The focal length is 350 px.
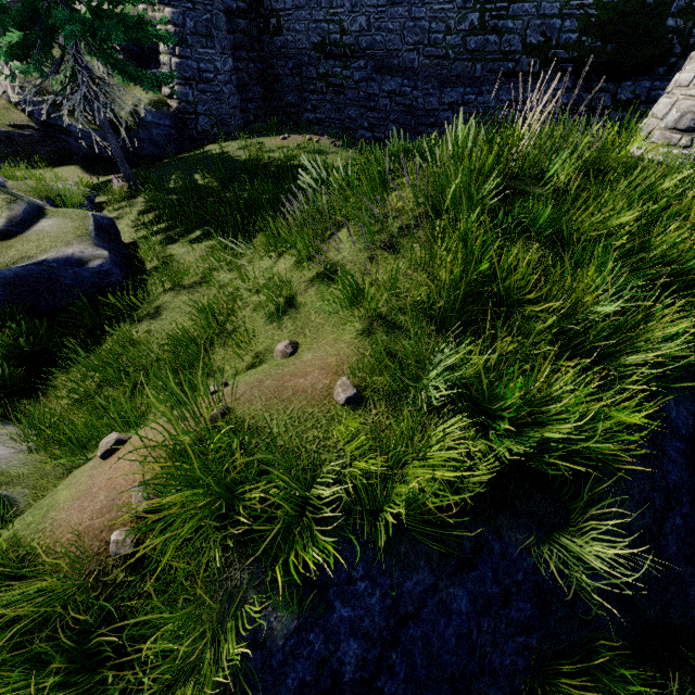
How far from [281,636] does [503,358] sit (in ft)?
10.5

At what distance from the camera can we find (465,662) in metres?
3.25

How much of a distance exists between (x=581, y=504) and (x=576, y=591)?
95 cm

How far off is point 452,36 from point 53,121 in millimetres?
17774

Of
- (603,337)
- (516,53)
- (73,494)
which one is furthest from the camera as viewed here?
(516,53)

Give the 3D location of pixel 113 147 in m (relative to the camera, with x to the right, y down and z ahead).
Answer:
(-8.08, -6.91, 11.99)

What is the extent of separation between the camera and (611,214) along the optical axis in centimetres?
426

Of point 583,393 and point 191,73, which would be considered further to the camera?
point 191,73

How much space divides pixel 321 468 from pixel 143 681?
1913 mm

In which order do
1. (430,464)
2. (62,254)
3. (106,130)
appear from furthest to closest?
(106,130)
(62,254)
(430,464)

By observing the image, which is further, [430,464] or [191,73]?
[191,73]

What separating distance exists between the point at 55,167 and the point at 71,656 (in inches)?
879

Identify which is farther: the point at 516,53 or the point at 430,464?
the point at 516,53

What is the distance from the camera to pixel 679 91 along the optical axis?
9.48 metres

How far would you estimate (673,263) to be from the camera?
4.22 meters

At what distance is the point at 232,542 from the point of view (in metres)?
2.68

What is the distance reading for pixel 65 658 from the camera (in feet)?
7.79

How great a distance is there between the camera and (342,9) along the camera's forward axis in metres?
15.6

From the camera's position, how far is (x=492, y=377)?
3.48 meters

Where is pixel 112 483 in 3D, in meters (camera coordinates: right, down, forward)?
(-2.03, 1.18, 3.00)

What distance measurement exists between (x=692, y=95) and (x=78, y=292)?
52.8 ft

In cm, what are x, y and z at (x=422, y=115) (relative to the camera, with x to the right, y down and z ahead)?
(343, -1054, 1580)

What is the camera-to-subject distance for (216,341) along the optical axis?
18.8 feet
